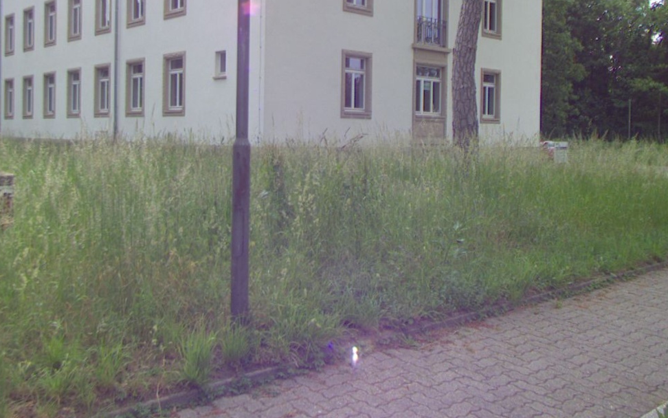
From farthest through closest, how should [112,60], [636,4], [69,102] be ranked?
1. [636,4]
2. [69,102]
3. [112,60]

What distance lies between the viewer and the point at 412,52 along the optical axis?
25493mm

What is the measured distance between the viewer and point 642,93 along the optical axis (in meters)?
73.8

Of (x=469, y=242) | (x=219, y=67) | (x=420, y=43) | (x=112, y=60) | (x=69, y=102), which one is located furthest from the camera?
(x=69, y=102)

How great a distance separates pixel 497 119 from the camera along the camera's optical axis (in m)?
29.8

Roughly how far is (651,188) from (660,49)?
69564 millimetres

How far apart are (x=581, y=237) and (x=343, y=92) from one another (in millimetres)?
16119

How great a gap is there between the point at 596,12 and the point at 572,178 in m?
70.1

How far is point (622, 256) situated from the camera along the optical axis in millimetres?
7623

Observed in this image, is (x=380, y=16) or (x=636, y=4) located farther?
(x=636, y=4)

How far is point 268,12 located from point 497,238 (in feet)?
49.5

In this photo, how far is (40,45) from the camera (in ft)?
108

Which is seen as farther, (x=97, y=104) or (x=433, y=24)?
(x=97, y=104)

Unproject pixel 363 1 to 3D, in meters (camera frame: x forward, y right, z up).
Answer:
(23.85, 1.04, 7.07)

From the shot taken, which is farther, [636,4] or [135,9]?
[636,4]

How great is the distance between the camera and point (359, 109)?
23.6 m

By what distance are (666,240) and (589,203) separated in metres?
0.97

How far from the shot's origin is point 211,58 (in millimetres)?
22547

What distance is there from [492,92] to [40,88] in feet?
72.4

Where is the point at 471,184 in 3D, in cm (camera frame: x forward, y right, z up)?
(733, 142, 26)

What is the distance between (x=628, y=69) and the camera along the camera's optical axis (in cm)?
6959

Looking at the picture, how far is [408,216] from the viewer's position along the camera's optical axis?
7041 millimetres

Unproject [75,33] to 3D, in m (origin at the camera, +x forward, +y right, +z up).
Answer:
(30.29, -12.09, 7.84)
